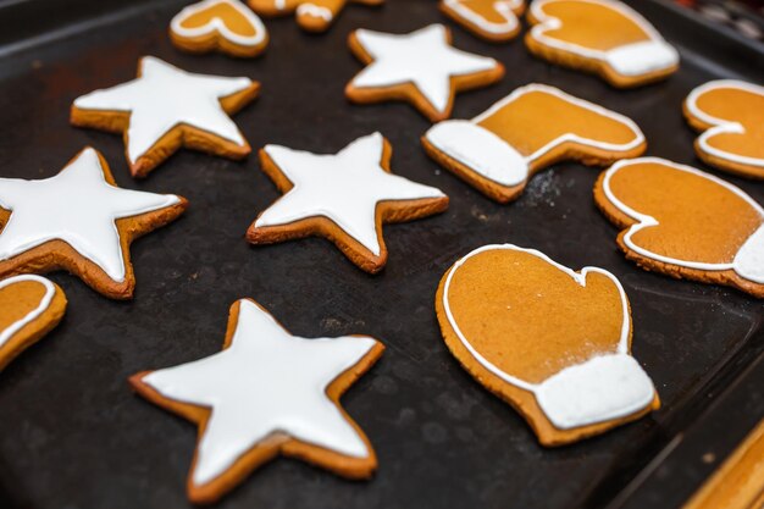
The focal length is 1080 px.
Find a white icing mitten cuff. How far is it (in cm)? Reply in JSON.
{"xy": [594, 392], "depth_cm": 30.9}
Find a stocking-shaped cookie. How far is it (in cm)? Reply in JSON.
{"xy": [530, 138], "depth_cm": 38.9}
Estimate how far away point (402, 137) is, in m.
0.401
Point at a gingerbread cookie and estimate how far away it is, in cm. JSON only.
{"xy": [266, 402], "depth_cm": 29.8}
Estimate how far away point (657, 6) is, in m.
0.465
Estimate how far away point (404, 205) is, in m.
0.359
